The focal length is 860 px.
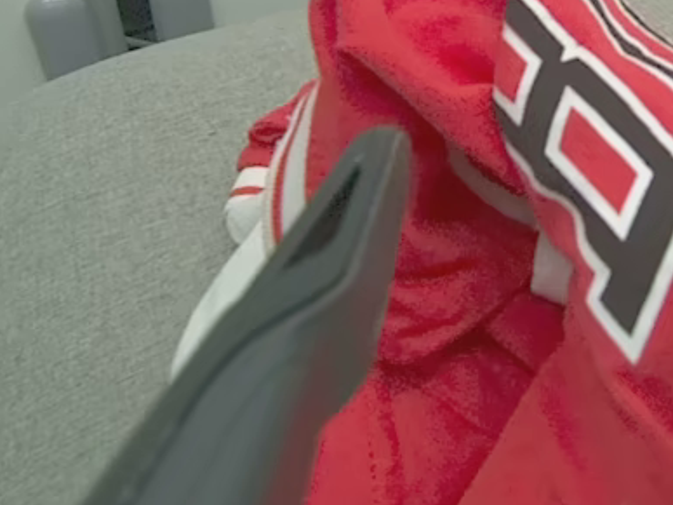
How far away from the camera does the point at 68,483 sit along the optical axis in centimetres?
25.1

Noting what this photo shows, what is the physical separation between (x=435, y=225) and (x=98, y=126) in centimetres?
22.6

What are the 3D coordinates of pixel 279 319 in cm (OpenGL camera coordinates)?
(-0.5, -0.6, -8.4)

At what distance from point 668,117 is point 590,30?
22mm

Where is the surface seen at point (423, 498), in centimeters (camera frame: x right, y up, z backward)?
(1.6, -4.4, -16.2)

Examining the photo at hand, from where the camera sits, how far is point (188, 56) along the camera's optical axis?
1.281ft

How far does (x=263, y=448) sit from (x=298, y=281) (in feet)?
0.06

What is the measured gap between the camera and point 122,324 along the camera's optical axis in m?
0.28

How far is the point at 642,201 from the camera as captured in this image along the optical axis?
4.80 inches

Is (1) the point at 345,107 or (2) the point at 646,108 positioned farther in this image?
(1) the point at 345,107

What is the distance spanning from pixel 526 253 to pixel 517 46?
41 millimetres

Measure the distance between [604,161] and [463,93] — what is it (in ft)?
0.09

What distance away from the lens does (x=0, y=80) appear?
0.68m

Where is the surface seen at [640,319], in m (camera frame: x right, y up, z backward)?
(0.042, -0.010, -0.118)

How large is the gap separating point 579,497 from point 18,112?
0.33 m

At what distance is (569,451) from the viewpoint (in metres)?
0.13

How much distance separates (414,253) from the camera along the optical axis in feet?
0.54

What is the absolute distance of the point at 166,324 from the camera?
10.86 inches

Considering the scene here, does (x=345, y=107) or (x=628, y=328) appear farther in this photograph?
(x=345, y=107)

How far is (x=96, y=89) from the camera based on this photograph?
15.10 inches
